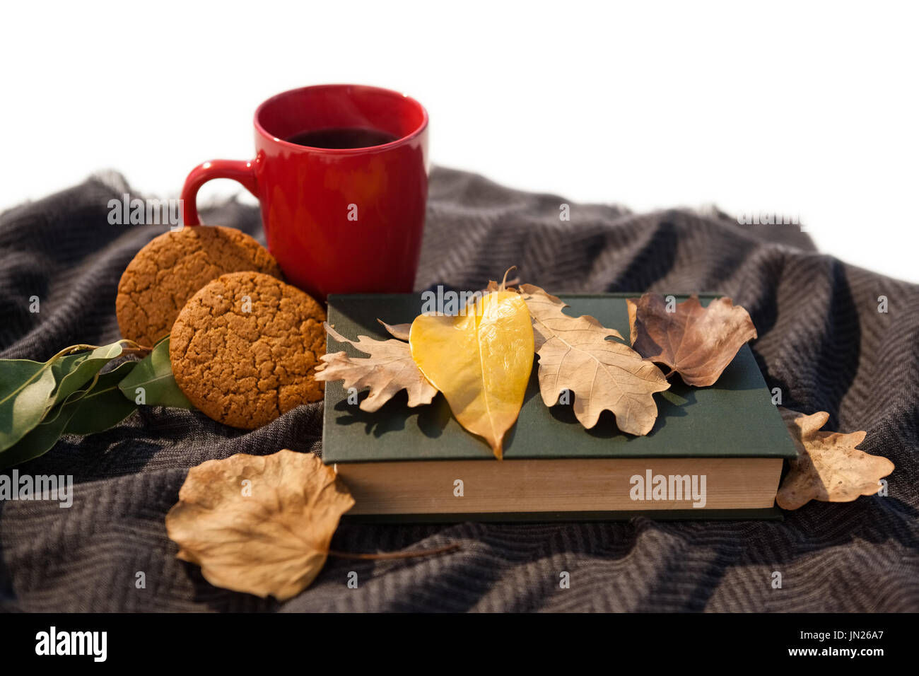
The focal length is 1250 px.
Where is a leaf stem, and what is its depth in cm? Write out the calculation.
Pixel: (396, 554)
Endpoints: (330, 556), (460, 547)
Size in pixels = sqrt((460 - 330)^2 + (556 - 547)^2) = 130 px
Actual size: about 5.6 cm
Depth = focal length * actual size / size in pixels = 1250 * 5.6 / 130 = 53.8 cm
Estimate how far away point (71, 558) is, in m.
0.525
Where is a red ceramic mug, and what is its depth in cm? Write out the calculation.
Pixel: (334, 187)
Endpoints: (259, 107), (413, 283)
Size in pixels = sqrt((413 - 259)^2 + (283 - 107)^2) = 234 px
Actual size: about 11.8 cm
Depth = focal length * actual size / size in pixels = 1250 * 11.8 / 234 = 63.0 cm
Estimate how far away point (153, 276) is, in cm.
62.6
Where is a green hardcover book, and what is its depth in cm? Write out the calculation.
Pixel: (554, 444)
Endpoints: (322, 433), (793, 455)
Size in pixels = sqrt((793 - 322)^2 + (455 - 433)^2) = 472 px
Actual size: about 20.6 cm
Depth = focal length * actual size / size in pixels = 1250 * 20.6 / 472 = 54.6 cm
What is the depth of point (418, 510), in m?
0.552
